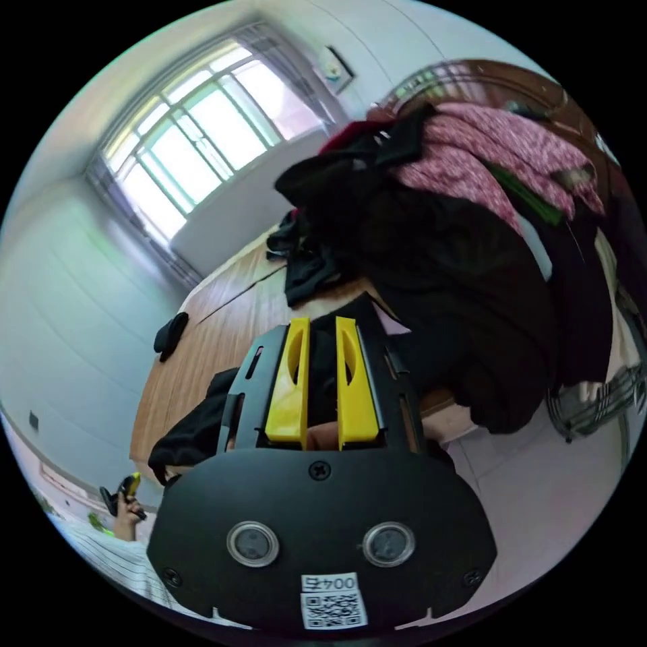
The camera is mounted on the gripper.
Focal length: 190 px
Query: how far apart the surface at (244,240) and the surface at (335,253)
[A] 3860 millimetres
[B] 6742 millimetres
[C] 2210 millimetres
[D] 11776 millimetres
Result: C
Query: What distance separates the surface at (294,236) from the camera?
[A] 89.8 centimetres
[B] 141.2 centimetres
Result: A
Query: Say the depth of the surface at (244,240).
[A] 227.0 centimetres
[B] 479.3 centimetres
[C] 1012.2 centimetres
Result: A
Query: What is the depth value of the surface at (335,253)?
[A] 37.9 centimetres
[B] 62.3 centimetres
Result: B
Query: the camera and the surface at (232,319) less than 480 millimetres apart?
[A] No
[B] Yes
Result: A
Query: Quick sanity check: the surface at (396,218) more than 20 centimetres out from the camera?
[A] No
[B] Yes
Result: B
